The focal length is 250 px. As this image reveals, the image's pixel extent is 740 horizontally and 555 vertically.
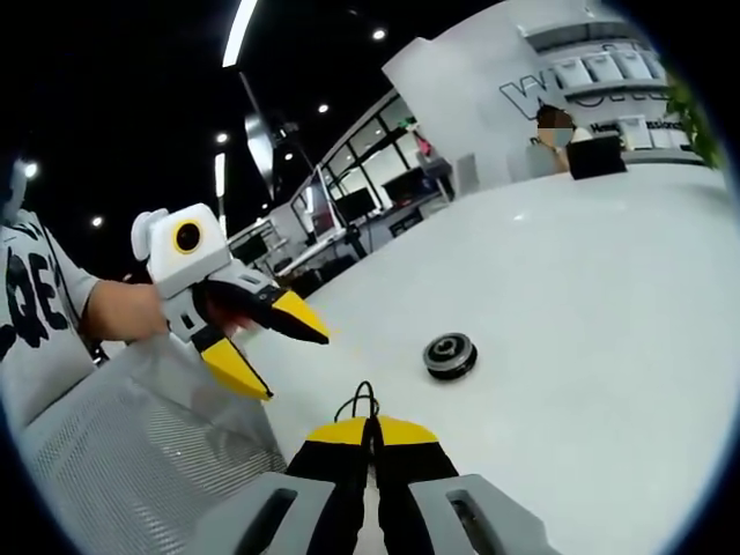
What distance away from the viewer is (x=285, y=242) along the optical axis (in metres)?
4.613

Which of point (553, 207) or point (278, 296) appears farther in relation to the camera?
point (553, 207)

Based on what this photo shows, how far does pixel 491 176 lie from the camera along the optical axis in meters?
2.114

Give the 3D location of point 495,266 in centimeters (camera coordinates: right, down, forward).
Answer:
(17.4, -4.0, 31.5)

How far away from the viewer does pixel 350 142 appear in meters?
3.656

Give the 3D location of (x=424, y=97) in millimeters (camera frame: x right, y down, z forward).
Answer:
(579, -2177, 2004)

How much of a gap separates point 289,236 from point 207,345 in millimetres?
5000

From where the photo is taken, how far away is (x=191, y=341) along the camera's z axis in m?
0.132

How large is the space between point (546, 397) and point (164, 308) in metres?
0.288

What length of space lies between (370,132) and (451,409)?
4.153 m

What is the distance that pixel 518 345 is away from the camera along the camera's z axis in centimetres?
17.3

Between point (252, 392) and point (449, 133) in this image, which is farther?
point (449, 133)

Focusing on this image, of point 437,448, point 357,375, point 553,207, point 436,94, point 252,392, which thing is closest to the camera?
point 437,448

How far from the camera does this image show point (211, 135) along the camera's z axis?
1841 mm

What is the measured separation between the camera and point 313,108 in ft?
8.353

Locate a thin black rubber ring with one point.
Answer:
(365, 401)

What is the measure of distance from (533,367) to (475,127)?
265.9 cm

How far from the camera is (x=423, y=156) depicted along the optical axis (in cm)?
229.8
